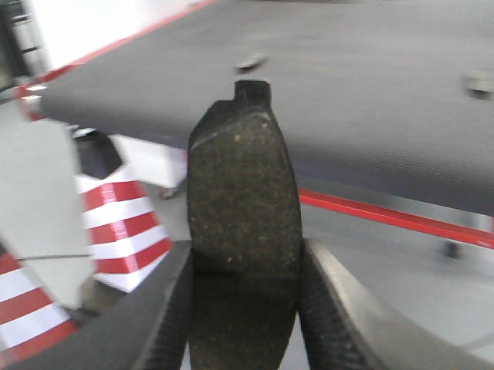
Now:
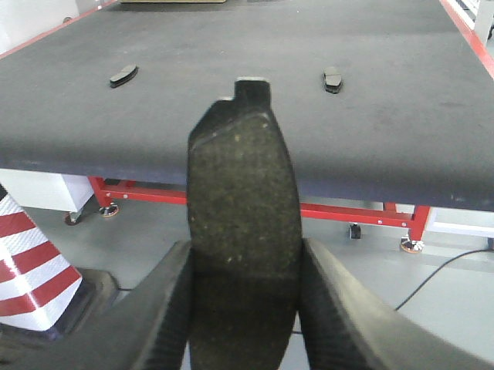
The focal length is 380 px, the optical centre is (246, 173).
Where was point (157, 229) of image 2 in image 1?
hidden
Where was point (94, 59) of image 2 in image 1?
[220, 44]
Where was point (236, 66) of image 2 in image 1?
[367, 62]
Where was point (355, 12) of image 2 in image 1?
out of view
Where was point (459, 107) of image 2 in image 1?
out of view
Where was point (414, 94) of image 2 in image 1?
out of view
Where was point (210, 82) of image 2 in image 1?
[340, 77]
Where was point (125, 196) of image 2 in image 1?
hidden
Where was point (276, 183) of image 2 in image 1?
moved
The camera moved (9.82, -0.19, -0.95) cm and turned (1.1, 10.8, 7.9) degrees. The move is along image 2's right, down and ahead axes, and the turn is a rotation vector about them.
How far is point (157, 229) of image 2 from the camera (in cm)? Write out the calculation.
In image 1: hidden, so can't triangulate
Depth by eye: about 171.9 cm
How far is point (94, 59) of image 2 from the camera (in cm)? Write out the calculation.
In image 1: (220, 44)
Lens distortion: small
With the camera's turn undone = (220, 44) rotated by (-1.1, -10.8, -7.9) degrees = (129, 58)
Parallax in x = 129 - 94 = 35 px
Pixels from centre = 129 - 246 = -117 px
Depth = (focal length * move right - pixels from centre * move ahead) / parallax = (380 * 9.82 - (-117) * (-0.95)) / 35 = (3731.6 - 111.15) / 35 = 3620.45 / 35 = 103.4 cm
